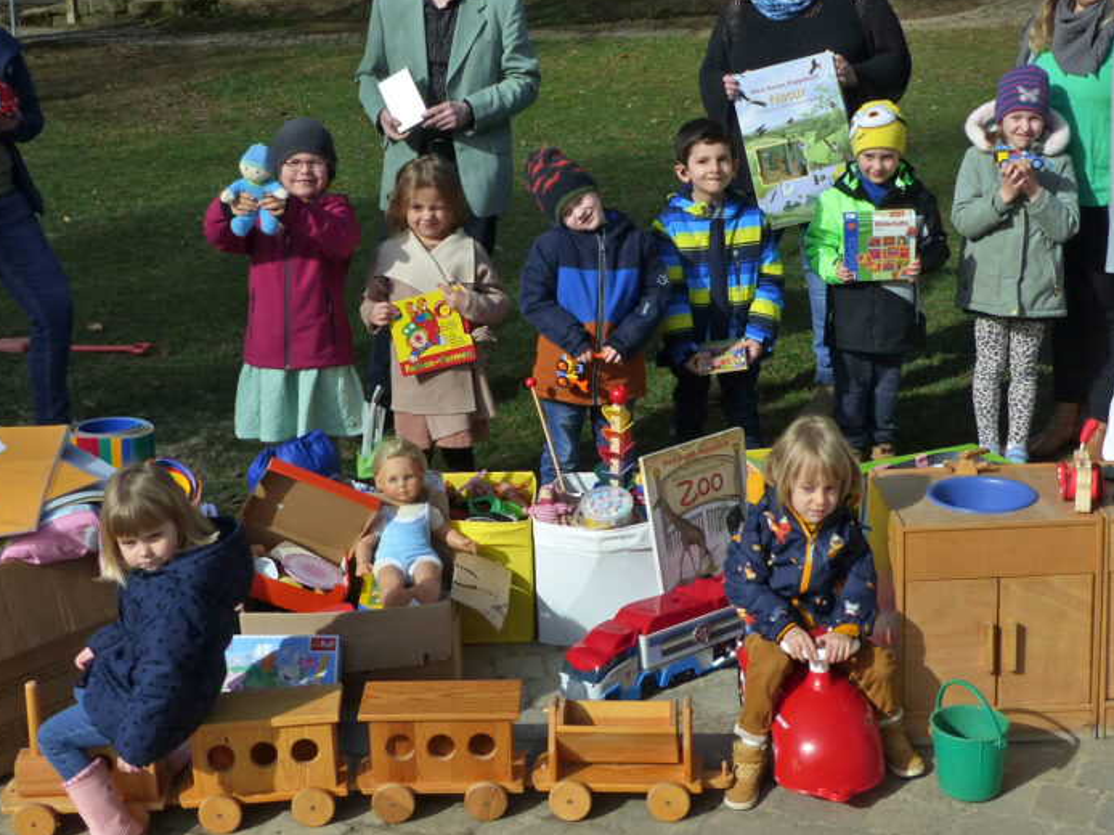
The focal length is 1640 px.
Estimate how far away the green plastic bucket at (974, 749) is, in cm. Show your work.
Edge pixels: (967, 682), (967, 802)
True size: about 32.5 cm
Size in the image = 802 - 682 = 120 px
Depth = focal length * true size / size in the image = 1640 * 32.5 / 120 = 444.2 cm
